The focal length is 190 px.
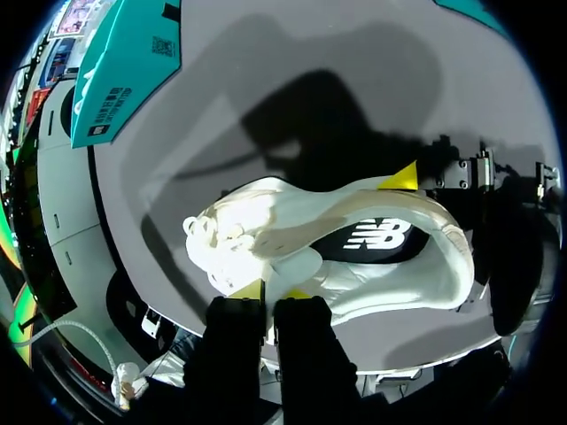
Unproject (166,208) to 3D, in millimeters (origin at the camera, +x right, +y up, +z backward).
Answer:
(-205, 6, -302)

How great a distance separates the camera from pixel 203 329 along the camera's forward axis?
41.9 cm

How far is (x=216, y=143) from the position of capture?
8.64 inches

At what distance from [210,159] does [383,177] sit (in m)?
0.205

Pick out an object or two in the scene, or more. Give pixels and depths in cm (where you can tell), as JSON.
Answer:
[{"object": "shoe tongue", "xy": [298, 262]}, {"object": "dark insole", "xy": [382, 240], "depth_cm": 14.0}]

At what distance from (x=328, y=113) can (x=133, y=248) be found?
0.607m

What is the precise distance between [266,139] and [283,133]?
2.1cm

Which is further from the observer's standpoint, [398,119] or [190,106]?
[190,106]

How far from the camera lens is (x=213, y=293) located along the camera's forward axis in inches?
12.67

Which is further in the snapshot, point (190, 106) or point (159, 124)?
point (159, 124)

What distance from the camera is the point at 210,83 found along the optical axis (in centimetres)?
19.6

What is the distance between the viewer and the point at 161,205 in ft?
1.003

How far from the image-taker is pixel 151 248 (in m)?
0.378

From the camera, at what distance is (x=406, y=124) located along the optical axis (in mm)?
133

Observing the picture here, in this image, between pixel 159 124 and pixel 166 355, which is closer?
pixel 159 124

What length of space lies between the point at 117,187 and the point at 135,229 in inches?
5.72

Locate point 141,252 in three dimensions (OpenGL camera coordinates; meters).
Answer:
(-0.387, -0.116, -0.421)

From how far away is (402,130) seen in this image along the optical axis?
5.40 inches
